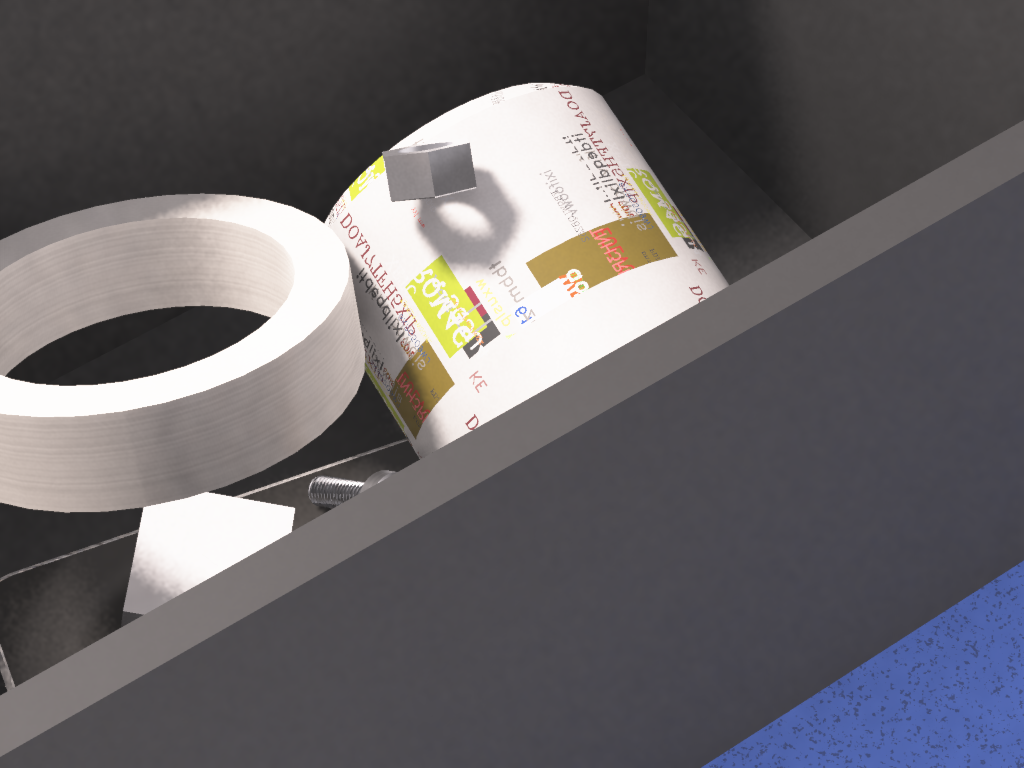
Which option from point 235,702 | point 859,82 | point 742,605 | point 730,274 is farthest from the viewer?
point 730,274

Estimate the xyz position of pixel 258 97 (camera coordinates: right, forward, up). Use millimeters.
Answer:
(-65, 645, 73)

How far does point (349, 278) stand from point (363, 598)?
0.423 feet

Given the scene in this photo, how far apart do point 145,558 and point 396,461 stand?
88mm

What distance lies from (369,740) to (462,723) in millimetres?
26

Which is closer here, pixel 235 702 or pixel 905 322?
pixel 235 702

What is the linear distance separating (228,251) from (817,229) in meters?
0.181

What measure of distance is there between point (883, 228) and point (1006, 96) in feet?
0.393

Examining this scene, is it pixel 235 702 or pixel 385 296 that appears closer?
pixel 235 702

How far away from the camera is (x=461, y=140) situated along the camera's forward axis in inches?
22.25

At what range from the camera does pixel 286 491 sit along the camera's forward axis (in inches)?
25.28

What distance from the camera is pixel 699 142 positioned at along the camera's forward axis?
72.5cm

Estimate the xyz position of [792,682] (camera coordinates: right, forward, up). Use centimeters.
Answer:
(6.7, 60.5, -7.1)

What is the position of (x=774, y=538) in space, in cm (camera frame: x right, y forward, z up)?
(5.6, 54.2, -3.3)

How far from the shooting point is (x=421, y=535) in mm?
451

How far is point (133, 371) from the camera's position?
0.676m

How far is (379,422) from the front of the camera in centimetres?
66.5

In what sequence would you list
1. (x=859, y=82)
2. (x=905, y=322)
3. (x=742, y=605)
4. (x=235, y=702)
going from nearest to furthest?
(x=235, y=702), (x=905, y=322), (x=742, y=605), (x=859, y=82)

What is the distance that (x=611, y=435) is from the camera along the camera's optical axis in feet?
1.533

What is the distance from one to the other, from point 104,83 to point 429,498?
0.203 meters

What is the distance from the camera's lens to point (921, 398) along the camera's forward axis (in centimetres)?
53.8

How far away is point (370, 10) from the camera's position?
2.127ft
